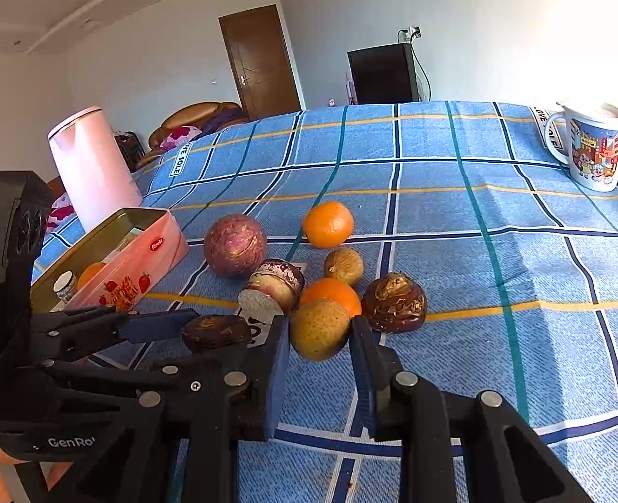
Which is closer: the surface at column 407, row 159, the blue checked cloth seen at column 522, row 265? The blue checked cloth seen at column 522, row 265 is in front.
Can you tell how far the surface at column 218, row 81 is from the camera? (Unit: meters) Maybe 3.539 meters.
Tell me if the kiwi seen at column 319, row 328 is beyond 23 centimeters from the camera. no
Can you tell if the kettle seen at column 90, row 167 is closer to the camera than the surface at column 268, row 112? yes
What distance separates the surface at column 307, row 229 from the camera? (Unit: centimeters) Its depth is about 22.2 centimeters.
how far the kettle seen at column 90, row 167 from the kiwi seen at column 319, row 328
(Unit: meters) It's about 0.486 meters.
